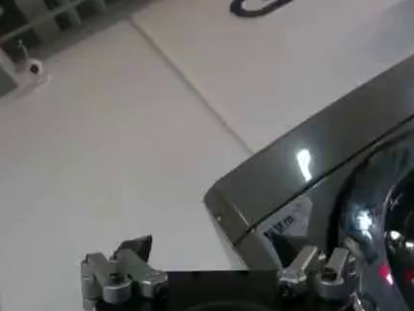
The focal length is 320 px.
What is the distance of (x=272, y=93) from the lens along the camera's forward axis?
6.136 ft

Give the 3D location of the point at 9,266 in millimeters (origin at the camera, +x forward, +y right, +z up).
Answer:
(1507, -958, -538)

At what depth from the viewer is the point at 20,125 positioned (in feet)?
7.047

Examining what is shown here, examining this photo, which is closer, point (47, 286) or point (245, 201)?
point (245, 201)

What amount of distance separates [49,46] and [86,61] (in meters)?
0.517

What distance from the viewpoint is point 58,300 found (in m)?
1.350

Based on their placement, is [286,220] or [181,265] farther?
[181,265]

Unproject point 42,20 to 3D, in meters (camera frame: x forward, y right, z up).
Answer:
(2.613, -1.339, 1.098)

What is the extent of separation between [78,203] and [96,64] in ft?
3.920

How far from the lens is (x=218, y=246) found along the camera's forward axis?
1363 mm

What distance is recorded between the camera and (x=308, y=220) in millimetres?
592

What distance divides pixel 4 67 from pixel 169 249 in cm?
194.9

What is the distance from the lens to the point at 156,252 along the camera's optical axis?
1.402m

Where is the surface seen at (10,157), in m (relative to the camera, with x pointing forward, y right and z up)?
(1.973, -1.229, -0.013)

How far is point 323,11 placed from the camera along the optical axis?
7.419 feet

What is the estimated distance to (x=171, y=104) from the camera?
6.472 feet

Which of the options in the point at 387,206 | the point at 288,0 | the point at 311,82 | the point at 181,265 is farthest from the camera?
the point at 288,0

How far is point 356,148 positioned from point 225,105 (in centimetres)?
126.8

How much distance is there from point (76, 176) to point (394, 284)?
64.49 inches

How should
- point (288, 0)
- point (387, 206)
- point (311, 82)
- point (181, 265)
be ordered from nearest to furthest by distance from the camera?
point (387, 206), point (181, 265), point (311, 82), point (288, 0)

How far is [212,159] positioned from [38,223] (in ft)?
3.148

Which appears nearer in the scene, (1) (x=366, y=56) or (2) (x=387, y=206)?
(2) (x=387, y=206)

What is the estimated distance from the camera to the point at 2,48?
8.326 feet
